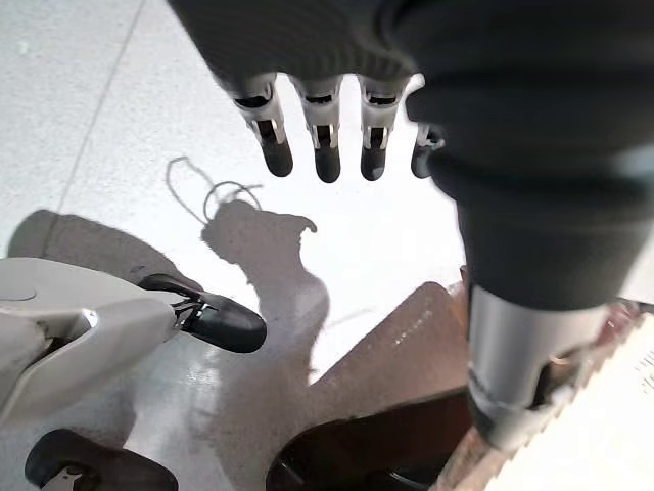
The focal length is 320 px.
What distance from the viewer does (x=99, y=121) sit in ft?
1.609

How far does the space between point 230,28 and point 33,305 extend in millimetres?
247

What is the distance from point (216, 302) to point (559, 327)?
502 millimetres

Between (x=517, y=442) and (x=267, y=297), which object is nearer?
(x=517, y=442)

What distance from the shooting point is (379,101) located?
0.140 meters

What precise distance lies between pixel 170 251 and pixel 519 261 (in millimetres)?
538

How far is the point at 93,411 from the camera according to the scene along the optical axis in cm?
47.5

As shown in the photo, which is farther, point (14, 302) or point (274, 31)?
point (14, 302)

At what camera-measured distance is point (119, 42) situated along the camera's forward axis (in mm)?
501

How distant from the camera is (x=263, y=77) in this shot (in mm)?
95

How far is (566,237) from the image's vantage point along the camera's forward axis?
5.5cm

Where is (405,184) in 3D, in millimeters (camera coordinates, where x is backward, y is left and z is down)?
(-618, -138, -153)

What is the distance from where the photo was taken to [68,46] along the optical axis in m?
0.482

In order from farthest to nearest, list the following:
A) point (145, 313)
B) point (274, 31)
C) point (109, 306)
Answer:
1. point (145, 313)
2. point (109, 306)
3. point (274, 31)

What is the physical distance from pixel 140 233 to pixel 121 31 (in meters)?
0.322

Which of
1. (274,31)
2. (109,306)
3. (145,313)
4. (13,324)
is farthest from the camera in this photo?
(145,313)

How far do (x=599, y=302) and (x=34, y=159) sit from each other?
2.147ft

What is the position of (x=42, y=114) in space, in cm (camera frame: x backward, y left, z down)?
(-47.0, 43.1, -22.1)

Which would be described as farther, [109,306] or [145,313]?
[145,313]

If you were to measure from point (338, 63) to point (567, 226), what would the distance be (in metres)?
0.060

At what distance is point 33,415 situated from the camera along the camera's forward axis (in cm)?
21.3

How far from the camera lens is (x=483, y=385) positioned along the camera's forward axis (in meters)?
0.088

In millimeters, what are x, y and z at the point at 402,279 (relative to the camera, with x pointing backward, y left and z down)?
(-610, -131, 31)
